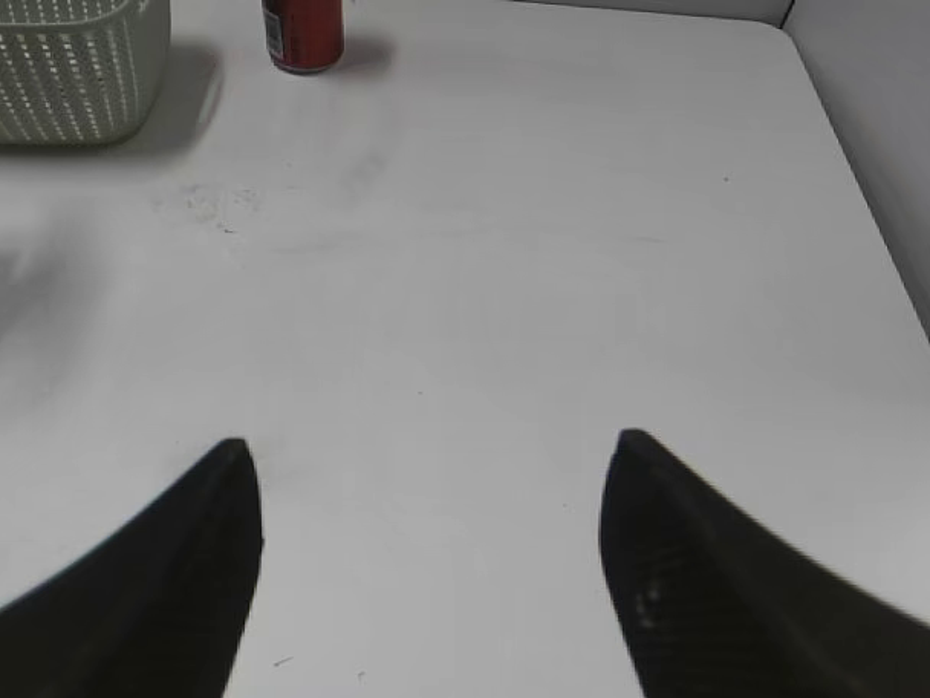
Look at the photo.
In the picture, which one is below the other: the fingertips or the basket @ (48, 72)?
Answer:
the fingertips
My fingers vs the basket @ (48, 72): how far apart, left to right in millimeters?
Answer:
left 171
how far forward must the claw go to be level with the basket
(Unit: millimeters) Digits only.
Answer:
268
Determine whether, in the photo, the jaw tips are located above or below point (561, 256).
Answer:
below
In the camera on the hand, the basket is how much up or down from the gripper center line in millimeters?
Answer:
up 41
